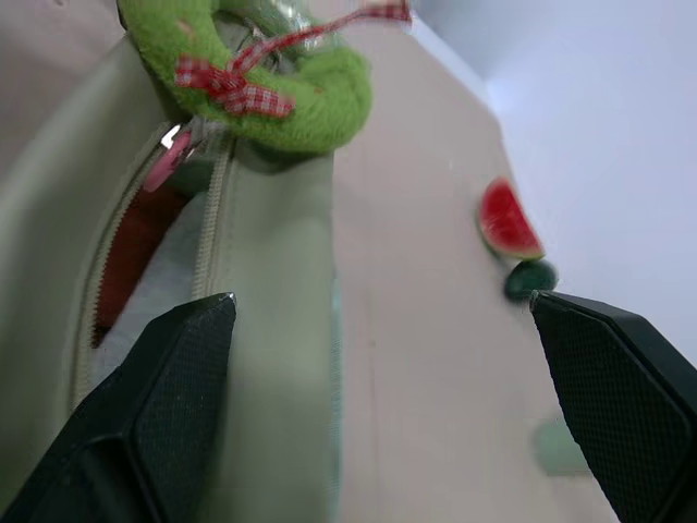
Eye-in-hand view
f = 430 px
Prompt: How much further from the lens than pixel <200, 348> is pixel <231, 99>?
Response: 3.0 cm

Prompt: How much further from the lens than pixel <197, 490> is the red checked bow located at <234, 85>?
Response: 3.6 cm

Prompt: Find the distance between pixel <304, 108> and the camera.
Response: 12.1 cm

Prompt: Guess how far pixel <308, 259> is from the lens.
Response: 12.1 cm

